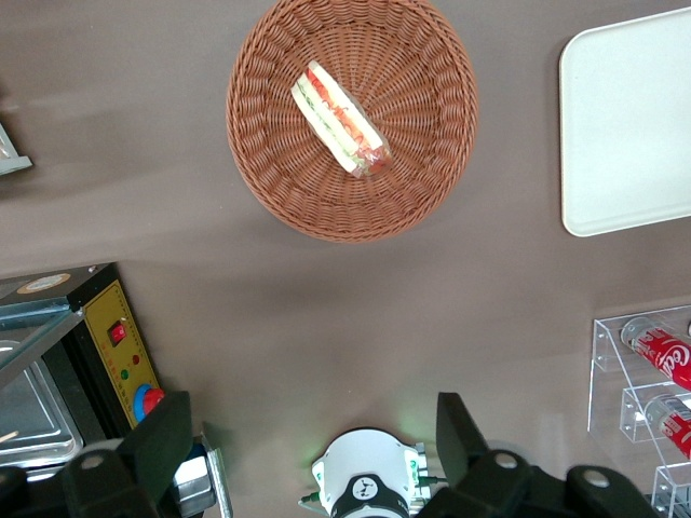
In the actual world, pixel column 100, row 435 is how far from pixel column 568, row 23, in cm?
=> Approximately 79.1cm.
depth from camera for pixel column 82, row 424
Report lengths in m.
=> Approximately 0.549m.
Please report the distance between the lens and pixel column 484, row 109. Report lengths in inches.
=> Approximately 21.3in.
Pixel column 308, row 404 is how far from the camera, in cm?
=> Approximately 69.9cm.
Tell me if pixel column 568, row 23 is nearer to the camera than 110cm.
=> Yes.
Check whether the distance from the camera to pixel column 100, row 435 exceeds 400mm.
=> Yes.
